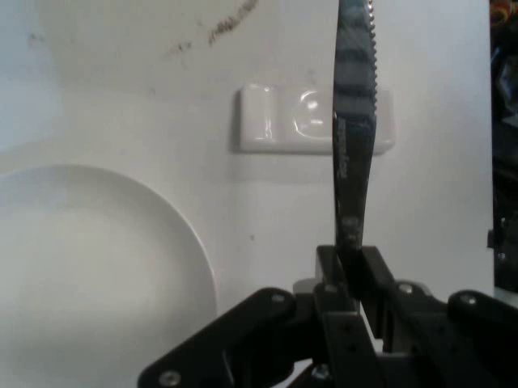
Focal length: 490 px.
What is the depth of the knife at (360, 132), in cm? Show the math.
True size ≈ 1.4 cm
Edges: (333, 132), (375, 133)
Apparent size = √((375 - 333)² + (133 - 132)²) = 42 px
Depth = focal length × true size / apparent size = 490 × 1.4 / 42 = 16.3 cm
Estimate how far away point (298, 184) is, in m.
0.336
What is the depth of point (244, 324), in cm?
12.2
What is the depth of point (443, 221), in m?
0.345
